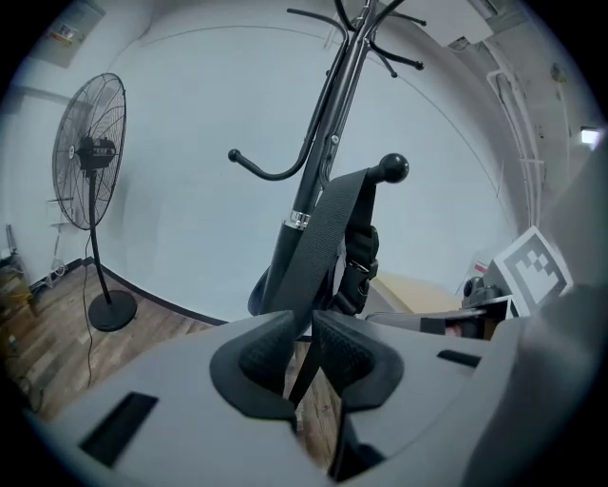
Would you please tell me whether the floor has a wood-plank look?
Yes, the floor has a wood-plank look.
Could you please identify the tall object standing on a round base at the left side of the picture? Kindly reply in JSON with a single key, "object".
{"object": "pedestal fan"}
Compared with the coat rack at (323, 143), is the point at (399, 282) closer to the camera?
No.
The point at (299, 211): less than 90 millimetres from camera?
No.
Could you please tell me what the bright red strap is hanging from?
The strap is actually black, and it hangs from a hook of the coat rack.
